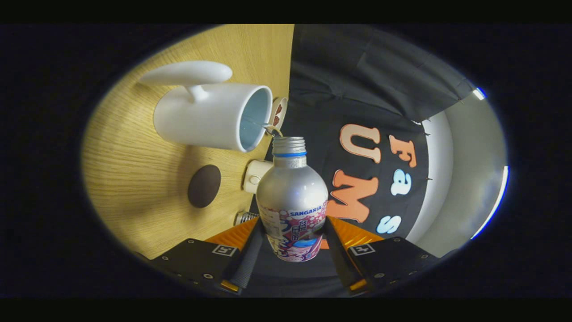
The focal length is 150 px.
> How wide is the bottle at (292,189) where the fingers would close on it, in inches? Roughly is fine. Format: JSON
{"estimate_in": 2}
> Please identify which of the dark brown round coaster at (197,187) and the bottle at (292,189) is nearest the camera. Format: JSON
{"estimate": "bottle"}
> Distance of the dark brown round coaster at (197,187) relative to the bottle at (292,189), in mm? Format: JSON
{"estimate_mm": 172}
